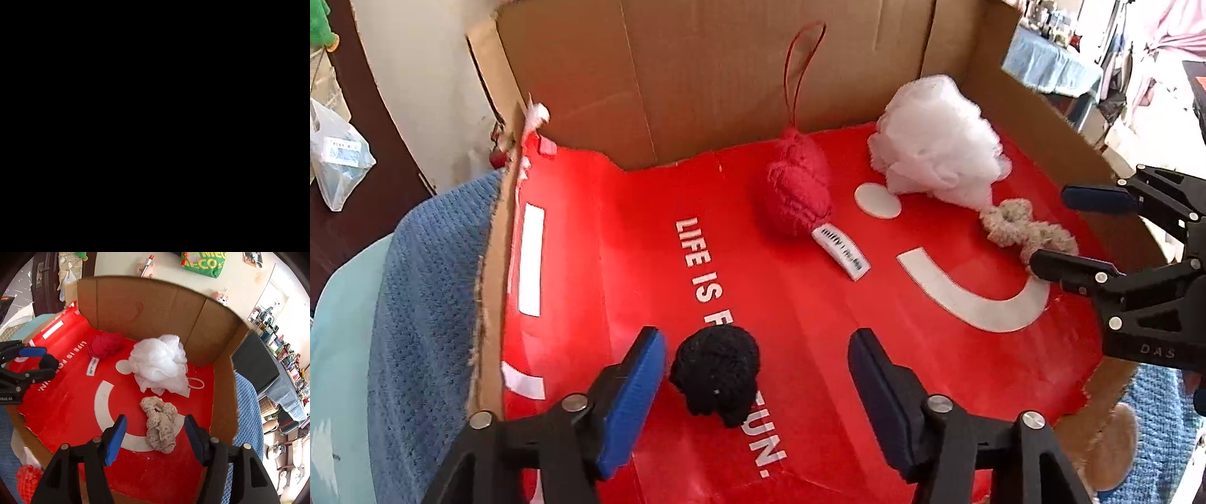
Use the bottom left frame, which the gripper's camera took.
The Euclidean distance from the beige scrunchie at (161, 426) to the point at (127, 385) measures 3.3 inches.
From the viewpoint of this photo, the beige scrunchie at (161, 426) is 5.1 inches away.
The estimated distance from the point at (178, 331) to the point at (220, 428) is 6.7 inches.
